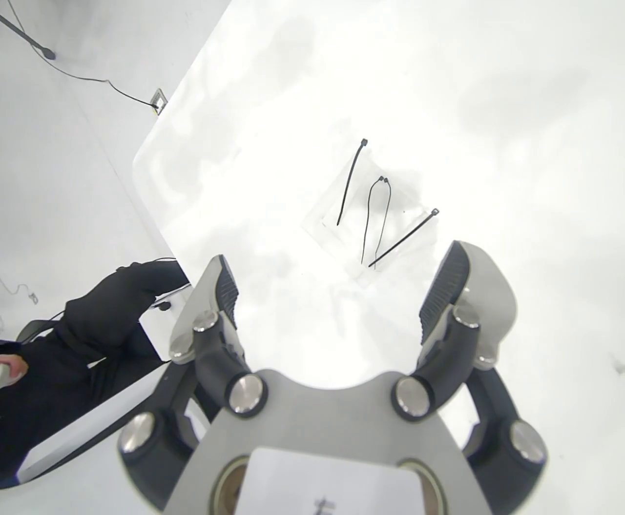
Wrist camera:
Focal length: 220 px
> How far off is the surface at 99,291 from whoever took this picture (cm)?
It's 73.0 cm away.
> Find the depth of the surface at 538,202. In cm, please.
Looks like 18.3 cm.
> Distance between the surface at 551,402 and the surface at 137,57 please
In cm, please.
About 197.2 cm.
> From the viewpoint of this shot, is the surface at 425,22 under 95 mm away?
no
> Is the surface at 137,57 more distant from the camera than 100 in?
no
